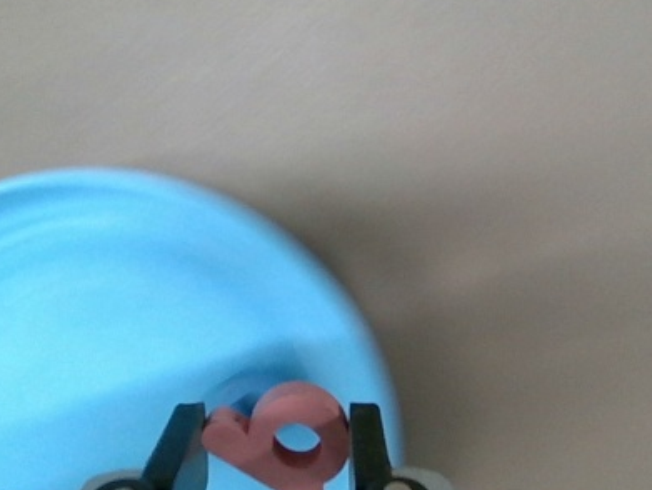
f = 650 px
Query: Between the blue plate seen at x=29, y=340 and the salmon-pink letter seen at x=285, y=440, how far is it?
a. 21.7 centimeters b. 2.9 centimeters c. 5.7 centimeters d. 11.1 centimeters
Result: d. 11.1 centimeters
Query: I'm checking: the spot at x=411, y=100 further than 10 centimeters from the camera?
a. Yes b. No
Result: a. Yes
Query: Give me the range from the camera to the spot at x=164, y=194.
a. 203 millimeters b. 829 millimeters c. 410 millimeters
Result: a. 203 millimeters
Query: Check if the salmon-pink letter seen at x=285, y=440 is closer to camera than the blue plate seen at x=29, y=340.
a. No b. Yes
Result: b. Yes
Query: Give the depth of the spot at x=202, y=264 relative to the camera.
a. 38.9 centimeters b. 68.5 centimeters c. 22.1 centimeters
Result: c. 22.1 centimeters
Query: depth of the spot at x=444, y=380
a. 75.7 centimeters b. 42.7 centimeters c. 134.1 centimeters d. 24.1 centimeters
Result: d. 24.1 centimeters
